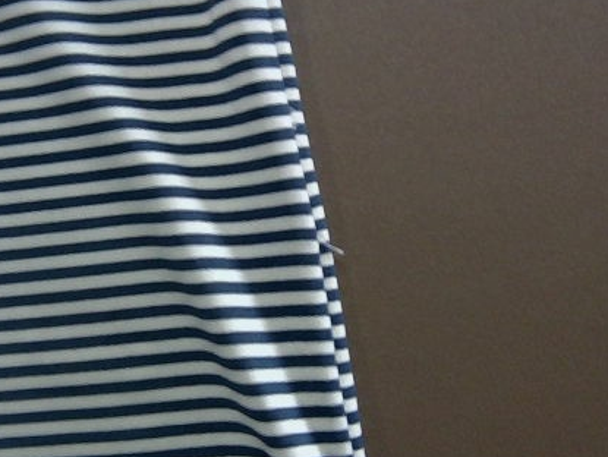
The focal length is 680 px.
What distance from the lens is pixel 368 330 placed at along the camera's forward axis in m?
0.177

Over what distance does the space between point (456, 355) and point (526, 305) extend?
22 mm

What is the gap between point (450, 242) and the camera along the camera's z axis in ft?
0.583

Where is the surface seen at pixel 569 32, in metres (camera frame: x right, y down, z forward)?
(0.068, -0.050, 0.179)

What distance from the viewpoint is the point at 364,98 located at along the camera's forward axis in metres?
0.178

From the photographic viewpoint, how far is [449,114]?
178 millimetres

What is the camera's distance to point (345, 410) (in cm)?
17.4

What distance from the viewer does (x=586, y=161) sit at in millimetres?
179

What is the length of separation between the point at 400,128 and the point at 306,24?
0.121 feet

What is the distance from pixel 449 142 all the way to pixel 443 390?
0.063m

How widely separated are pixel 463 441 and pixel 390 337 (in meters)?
0.032

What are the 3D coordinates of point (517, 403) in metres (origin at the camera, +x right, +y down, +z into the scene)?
(0.054, 0.044, 0.177)

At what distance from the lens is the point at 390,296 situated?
0.177 meters

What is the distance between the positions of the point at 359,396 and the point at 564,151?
8.1cm

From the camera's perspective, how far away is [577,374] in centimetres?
17.8

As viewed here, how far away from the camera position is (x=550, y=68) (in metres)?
0.179

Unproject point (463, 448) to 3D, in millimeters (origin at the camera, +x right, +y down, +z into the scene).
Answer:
(40, 56, 177)
